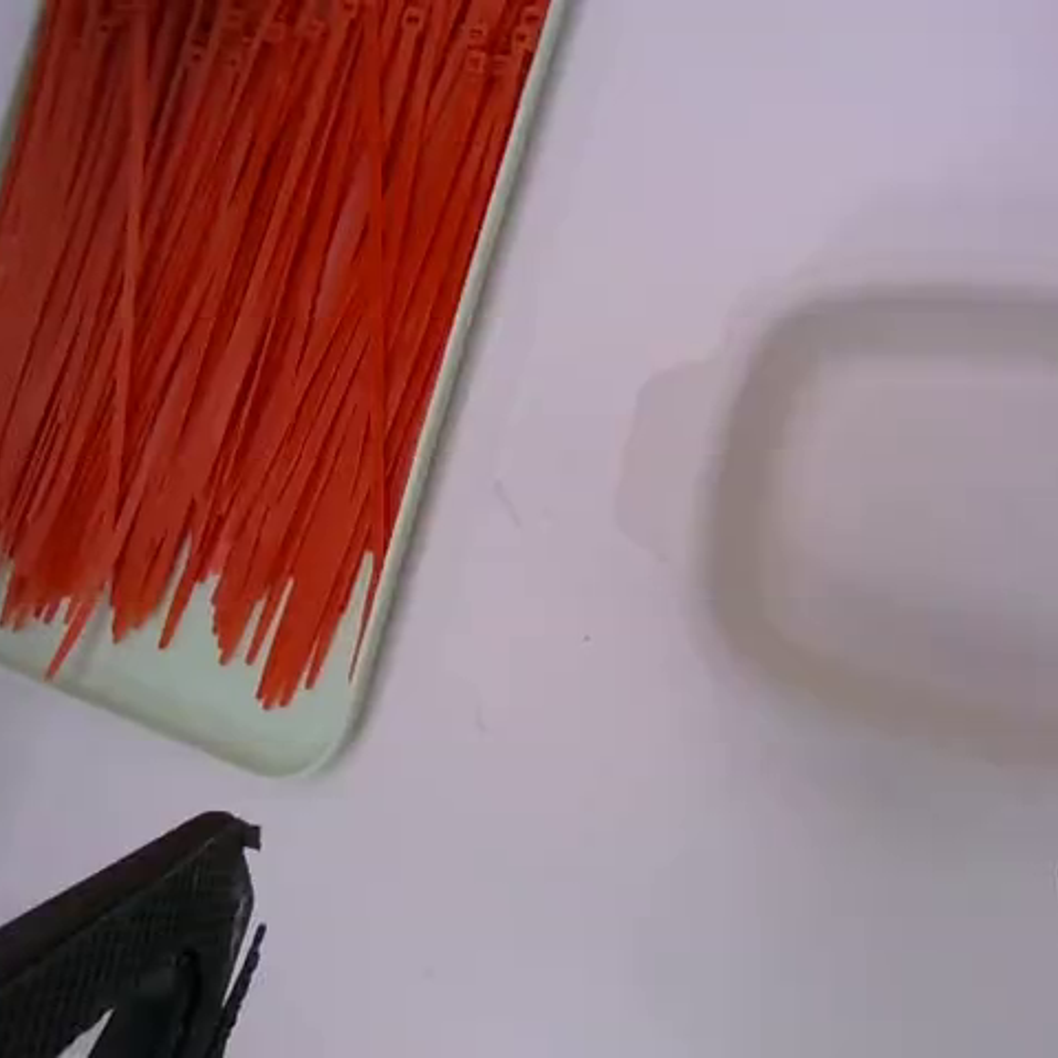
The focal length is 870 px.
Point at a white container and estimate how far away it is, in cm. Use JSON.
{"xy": [1008, 532], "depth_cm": 27.7}
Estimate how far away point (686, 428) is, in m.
0.310
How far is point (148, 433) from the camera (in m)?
0.362
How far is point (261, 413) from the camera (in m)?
0.349
